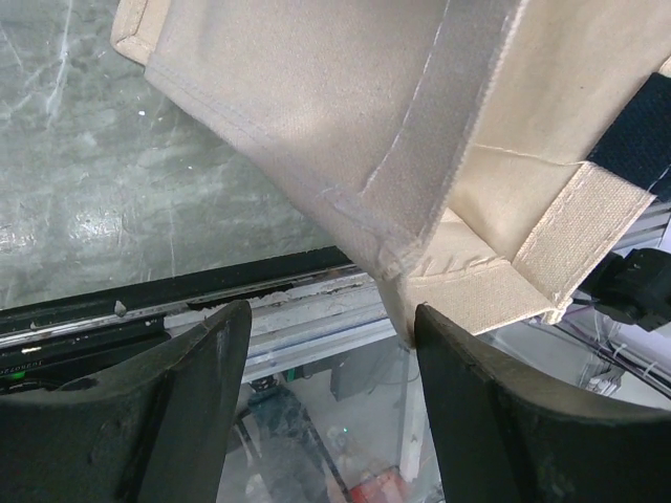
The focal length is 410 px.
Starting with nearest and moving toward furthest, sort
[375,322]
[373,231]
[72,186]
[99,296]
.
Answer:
[373,231] < [72,186] < [99,296] < [375,322]

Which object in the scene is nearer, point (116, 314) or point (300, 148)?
point (300, 148)

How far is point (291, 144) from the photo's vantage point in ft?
0.373

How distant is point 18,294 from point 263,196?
0.572 ft

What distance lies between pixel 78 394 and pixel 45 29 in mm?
238

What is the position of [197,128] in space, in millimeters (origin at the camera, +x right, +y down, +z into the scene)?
(-92, -84, 273)

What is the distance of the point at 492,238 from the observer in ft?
0.614

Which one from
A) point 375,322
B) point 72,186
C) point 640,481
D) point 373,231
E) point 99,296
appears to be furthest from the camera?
point 375,322

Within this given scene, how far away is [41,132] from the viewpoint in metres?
0.233

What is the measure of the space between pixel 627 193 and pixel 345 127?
0.123 m

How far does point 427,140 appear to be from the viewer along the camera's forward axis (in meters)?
0.084

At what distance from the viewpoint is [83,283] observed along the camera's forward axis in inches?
10.96

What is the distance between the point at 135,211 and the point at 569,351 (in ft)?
2.780

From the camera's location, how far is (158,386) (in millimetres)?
77

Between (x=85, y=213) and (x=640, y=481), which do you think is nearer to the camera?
(x=640, y=481)

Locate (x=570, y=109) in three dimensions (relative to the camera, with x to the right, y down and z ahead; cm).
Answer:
(9.9, -6.1, 17.0)

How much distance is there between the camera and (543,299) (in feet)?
0.544

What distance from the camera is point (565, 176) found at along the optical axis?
169mm

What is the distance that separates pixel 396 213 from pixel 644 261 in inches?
19.70

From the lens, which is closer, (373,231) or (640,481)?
(640,481)

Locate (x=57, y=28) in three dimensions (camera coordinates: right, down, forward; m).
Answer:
(-0.149, -0.121, 0.218)

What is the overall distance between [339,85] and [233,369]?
8.6 centimetres

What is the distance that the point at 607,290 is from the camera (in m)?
0.474
